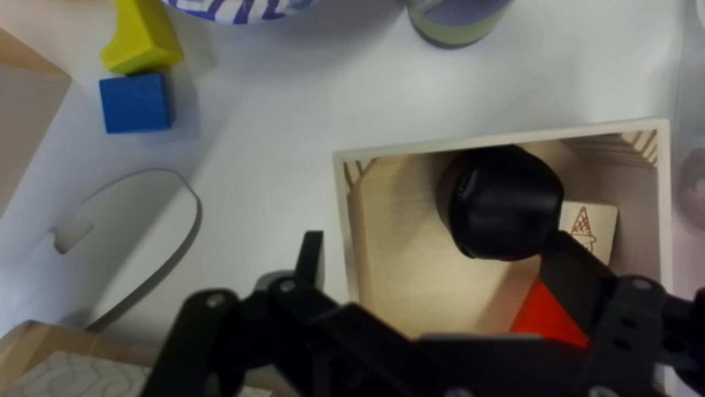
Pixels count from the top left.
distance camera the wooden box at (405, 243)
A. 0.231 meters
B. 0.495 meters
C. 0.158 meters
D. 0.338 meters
A.
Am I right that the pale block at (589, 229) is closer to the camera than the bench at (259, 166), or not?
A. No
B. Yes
B.
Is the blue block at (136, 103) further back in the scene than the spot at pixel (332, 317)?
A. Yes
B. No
A.
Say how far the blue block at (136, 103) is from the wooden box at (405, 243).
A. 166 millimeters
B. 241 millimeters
A.
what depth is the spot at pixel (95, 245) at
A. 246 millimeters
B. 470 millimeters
A.
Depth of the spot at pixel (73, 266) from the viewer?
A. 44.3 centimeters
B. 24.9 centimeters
B.
